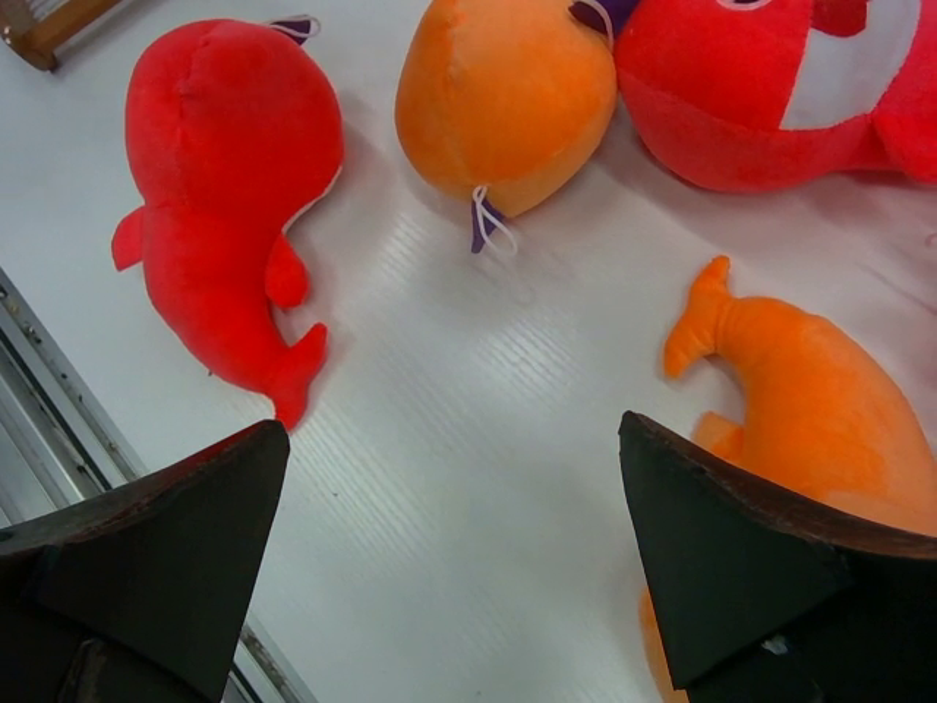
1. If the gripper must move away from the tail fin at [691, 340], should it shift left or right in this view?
left
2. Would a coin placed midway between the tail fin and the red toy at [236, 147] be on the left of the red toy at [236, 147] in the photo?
no
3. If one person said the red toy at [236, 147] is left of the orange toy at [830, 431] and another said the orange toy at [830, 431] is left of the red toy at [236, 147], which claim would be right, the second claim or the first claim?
the first claim
